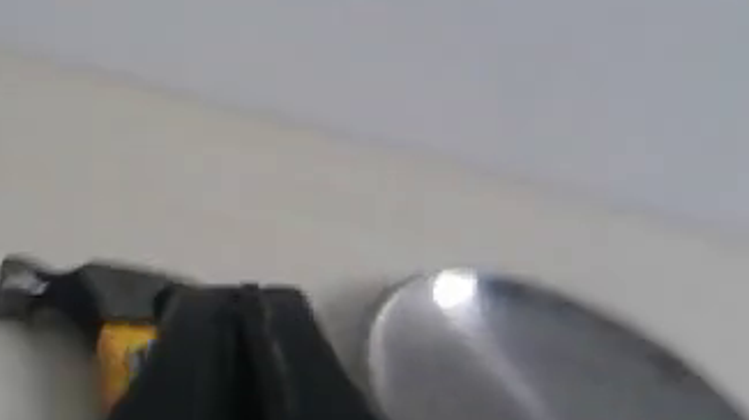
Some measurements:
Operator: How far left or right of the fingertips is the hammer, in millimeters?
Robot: 53 left
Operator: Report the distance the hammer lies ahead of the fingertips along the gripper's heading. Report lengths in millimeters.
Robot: 311
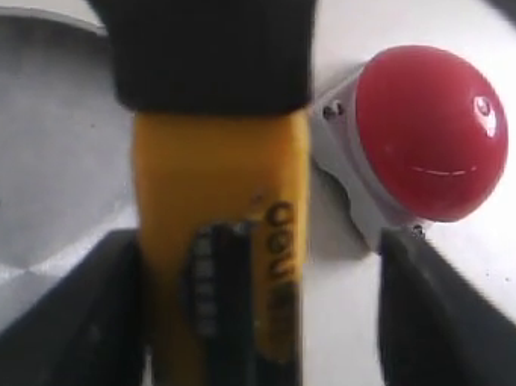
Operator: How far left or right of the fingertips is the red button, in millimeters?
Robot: 76 right
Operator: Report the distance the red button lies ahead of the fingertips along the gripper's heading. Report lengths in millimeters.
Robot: 212
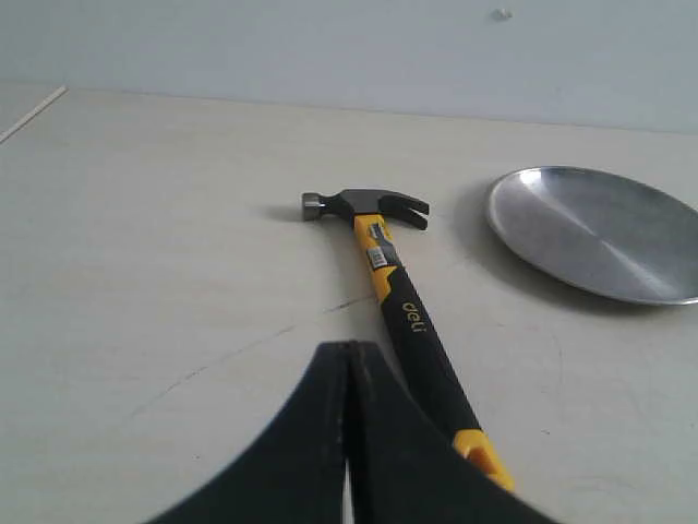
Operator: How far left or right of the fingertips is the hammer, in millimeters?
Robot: 47 right
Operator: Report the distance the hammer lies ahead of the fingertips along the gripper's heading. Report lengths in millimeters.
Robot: 149
